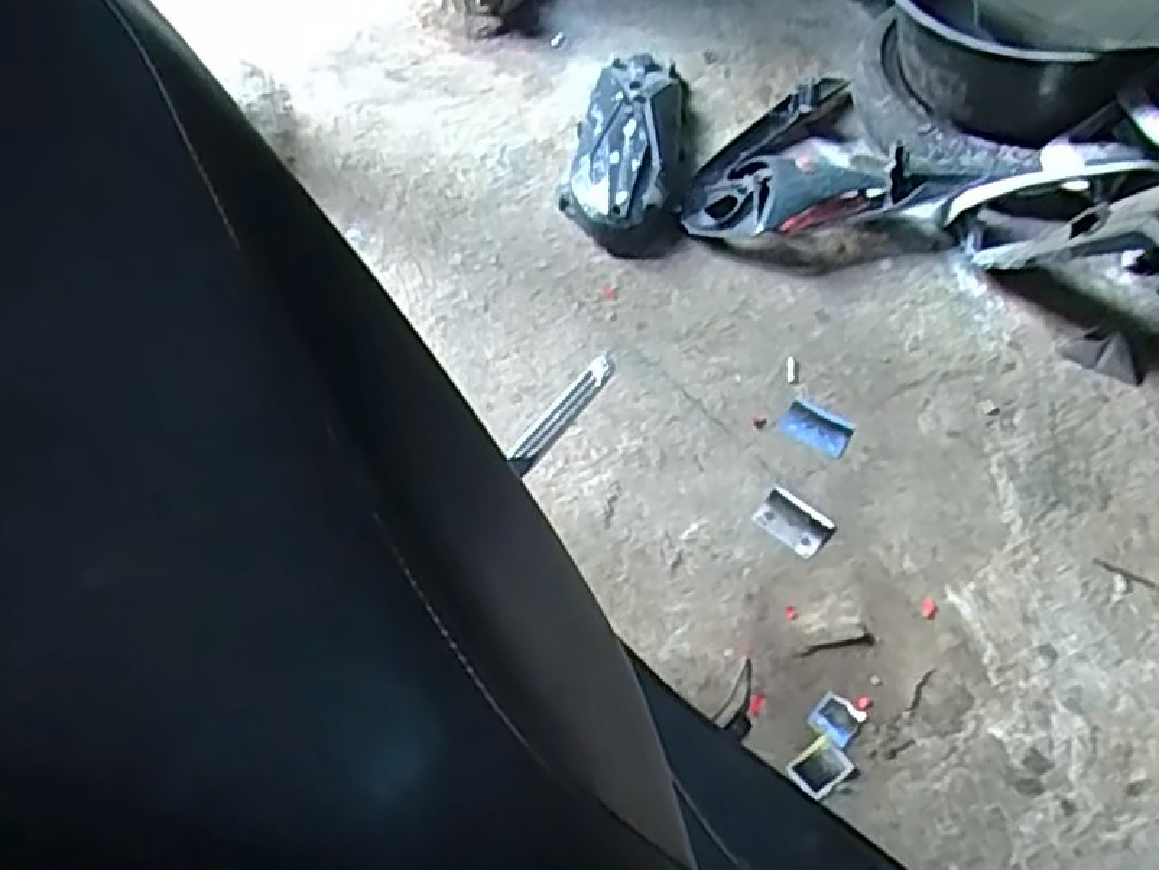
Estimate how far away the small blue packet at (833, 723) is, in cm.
110.1
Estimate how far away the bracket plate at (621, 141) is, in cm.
152.6
